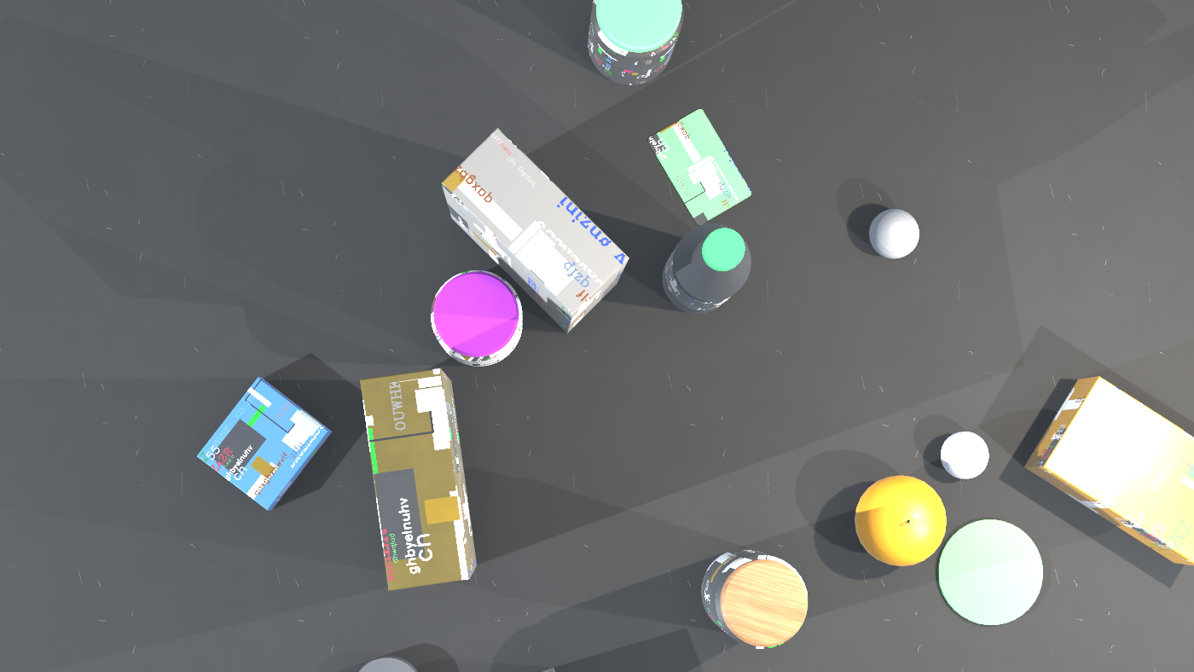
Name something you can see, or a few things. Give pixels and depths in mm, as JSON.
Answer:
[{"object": "ball", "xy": [965, 454], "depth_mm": 1656}, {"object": "bottle", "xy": [706, 268], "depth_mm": 1500}]

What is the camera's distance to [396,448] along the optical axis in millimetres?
1464

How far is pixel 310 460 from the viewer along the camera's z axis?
1673mm

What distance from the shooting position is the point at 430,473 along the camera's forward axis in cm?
146.3

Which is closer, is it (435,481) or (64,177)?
(435,481)

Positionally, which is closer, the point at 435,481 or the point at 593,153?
the point at 435,481

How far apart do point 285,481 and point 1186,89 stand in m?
0.835

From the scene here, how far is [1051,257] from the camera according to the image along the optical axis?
170.9cm

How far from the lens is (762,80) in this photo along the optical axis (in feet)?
5.613

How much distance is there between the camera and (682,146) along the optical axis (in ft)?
5.590

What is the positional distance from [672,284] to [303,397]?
327 mm

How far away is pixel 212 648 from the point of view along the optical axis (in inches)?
65.47

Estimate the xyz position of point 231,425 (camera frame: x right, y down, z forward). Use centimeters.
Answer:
(-30.0, 7.4, 164.8)

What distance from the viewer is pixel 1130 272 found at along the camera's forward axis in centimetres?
171.1

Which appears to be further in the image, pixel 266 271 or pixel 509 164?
pixel 266 271

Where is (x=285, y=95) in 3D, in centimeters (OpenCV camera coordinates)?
(-26.3, -20.4, 169.6)

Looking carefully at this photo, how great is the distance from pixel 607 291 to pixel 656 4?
0.798 ft

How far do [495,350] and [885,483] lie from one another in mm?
339
